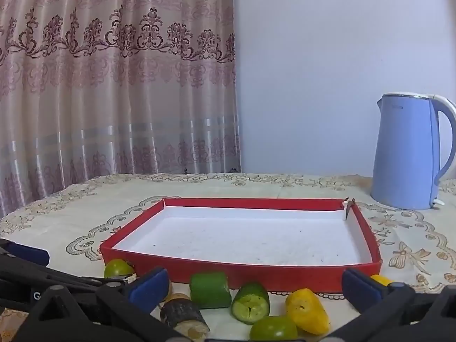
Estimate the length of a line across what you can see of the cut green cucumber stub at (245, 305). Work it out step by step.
Physical size ≈ 3.5 cm
Endpoints: (231, 313), (268, 294)
Apparent size = sqrt((268 - 231)^2 + (313 - 294)^2) = 42 px
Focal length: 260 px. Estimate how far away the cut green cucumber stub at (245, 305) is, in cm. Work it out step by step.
Depth = focal length * physical size / apparent size = 260 * 3.5 / 42 = 21.7 cm
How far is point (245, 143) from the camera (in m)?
1.449
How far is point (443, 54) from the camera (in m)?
0.694
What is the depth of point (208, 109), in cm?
131.5
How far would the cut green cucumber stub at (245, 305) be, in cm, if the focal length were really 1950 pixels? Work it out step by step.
Depth = focal length * physical size / apparent size = 1950 * 3.5 / 42 = 162.5 cm
